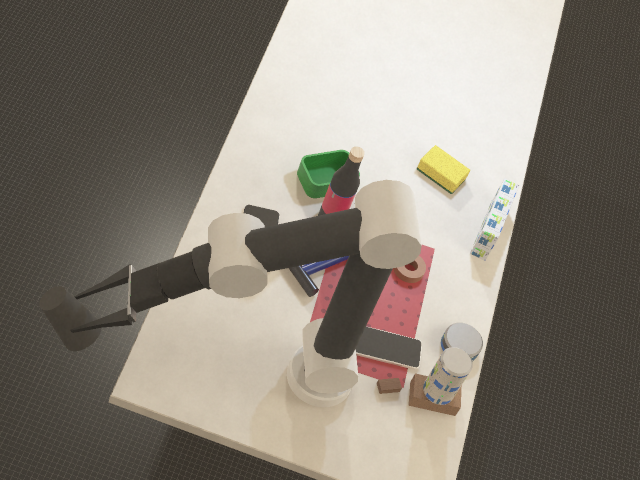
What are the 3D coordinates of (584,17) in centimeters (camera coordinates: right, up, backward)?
(94.0, 79.1, -451.9)

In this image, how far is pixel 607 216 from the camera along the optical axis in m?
3.97

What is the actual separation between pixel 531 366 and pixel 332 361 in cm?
126.6

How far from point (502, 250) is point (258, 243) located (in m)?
0.86

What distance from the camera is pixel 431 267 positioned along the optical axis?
2.81m

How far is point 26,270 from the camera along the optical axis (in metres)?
3.35

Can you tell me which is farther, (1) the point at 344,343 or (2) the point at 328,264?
(2) the point at 328,264

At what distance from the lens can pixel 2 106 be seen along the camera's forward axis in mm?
3655

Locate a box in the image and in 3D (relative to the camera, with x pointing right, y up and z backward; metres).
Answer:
[494, 219], at (0.387, 0.045, -2.815)

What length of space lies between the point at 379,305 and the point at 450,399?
27.9 centimetres

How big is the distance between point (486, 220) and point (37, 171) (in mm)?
1374

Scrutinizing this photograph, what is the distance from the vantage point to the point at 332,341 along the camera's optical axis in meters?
2.39

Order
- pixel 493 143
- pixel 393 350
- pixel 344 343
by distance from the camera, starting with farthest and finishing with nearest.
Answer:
pixel 493 143 → pixel 393 350 → pixel 344 343

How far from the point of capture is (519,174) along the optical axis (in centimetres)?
303.9

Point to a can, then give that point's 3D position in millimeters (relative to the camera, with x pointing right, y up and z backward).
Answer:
(447, 375), at (248, -263, -2469)

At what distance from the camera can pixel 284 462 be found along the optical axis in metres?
2.45

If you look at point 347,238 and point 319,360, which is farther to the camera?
point 319,360

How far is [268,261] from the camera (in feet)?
7.20

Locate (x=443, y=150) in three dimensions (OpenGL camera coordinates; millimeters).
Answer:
(289, 209, -2974)
